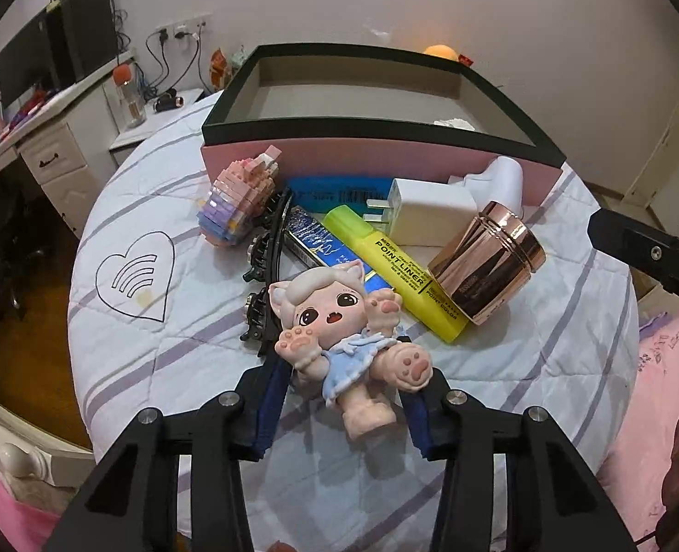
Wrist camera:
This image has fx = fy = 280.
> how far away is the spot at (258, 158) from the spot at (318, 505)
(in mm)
172 mm
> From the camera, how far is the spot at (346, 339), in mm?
103 mm
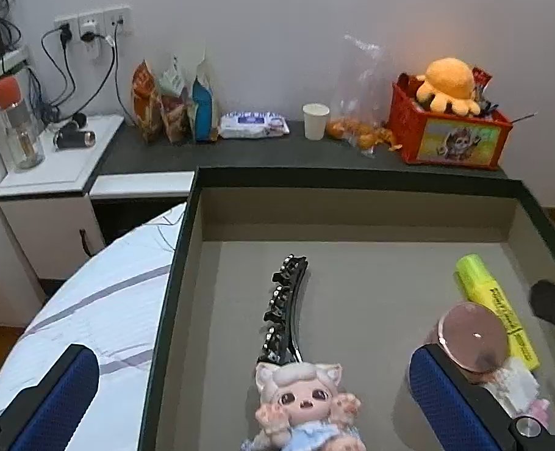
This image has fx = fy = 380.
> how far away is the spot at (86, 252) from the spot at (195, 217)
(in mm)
853 mm
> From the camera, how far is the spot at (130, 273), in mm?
265 mm
